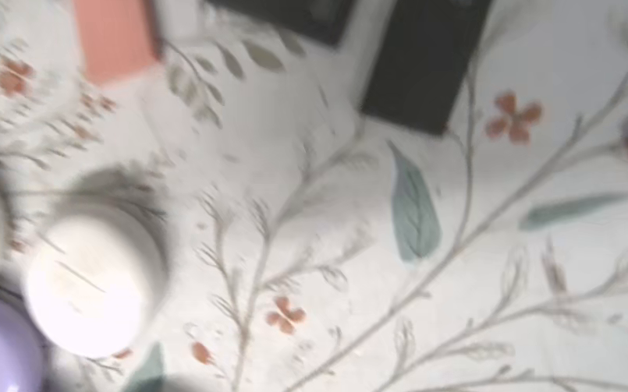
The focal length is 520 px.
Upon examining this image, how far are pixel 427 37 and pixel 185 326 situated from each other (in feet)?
0.377

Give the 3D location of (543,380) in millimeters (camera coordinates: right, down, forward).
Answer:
(65, 52, 171)

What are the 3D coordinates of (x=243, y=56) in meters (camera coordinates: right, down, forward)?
(-0.025, -0.042, 0.172)

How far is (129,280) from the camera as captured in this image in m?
0.159

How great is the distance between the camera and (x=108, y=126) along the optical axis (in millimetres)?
177

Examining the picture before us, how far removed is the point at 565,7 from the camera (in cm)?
16.5

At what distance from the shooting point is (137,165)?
0.177 meters

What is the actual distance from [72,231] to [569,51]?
0.155m

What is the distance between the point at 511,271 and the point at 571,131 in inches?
1.58

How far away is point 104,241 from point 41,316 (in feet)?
0.114

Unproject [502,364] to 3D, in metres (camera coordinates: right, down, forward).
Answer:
(0.054, 0.048, 0.171)

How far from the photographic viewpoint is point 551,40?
0.543 ft

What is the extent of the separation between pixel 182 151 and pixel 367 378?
9.3 centimetres

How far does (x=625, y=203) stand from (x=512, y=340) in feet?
0.152

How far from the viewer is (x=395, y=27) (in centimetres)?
16.1

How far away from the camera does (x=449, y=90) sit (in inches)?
6.28

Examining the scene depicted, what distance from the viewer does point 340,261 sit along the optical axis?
173 millimetres

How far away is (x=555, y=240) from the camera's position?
0.168 meters
